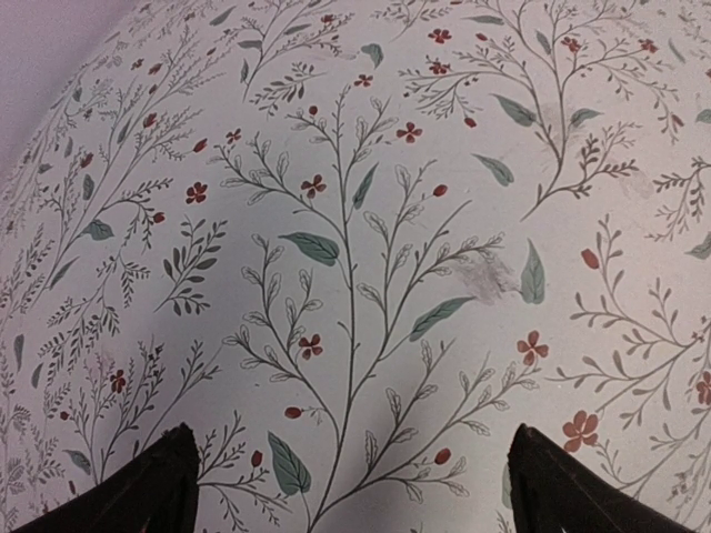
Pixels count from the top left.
### What distance separates the surface at x=493, y=37 from the camera in mm? Tell me briefly.
220 millimeters.

### Can you tell me which is farther away, the surface at x=36, y=221 or the surface at x=142, y=354? Answer in a sentence.
The surface at x=36, y=221 is the more distant one.

### Could you work out the distance between the surface at x=621, y=393 and the surface at x=480, y=338 in mm? Tell me briefly.
76 millimeters

### the depth at the surface at x=621, y=393 in mm? Tell me briefly.
137 millimeters.

